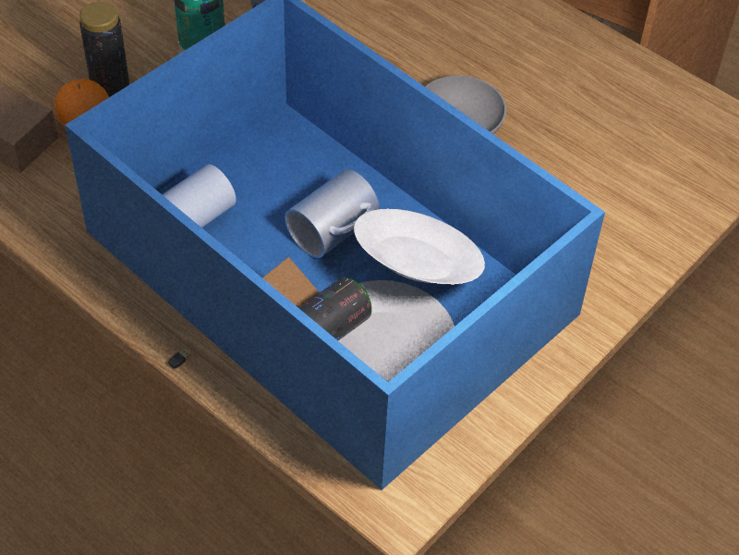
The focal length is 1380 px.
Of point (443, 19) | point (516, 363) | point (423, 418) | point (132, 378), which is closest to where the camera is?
point (423, 418)

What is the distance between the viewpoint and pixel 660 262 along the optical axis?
2.011m

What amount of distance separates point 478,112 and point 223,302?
604mm

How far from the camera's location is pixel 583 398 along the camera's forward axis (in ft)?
9.166

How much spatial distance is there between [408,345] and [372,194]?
0.233m

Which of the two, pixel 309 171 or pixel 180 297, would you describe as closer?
pixel 180 297

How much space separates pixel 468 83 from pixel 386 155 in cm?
21.8

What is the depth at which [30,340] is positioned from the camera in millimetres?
2843

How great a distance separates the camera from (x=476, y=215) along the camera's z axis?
77.74 inches

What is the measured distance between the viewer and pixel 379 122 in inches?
79.56

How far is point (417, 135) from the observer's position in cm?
196.8

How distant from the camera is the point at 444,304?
6.394 ft

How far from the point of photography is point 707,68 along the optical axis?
3.004 meters

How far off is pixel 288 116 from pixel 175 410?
81.8cm

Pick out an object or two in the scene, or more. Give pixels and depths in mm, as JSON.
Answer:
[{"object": "box", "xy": [23, 129], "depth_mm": 2057}, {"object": "jar", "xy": [103, 46], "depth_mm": 2097}]

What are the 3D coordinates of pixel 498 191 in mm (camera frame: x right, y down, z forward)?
(177, -117, 1901)

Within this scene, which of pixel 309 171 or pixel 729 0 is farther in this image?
pixel 729 0

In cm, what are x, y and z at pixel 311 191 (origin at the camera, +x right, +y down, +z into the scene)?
(-8.6, -12.8, 207.3)
